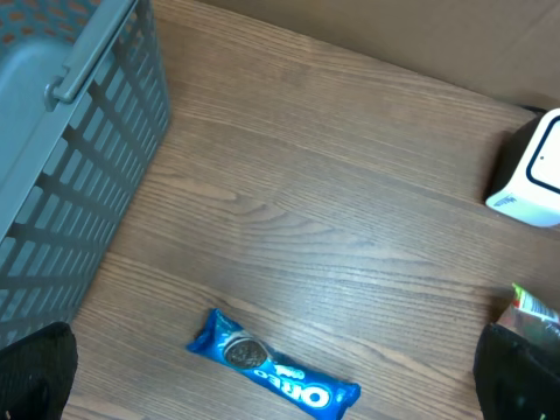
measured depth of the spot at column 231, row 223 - 48cm
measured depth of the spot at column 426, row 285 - 48cm
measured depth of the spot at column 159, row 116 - 42cm
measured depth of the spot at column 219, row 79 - 52cm
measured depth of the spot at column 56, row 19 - 45cm
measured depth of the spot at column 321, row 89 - 53cm
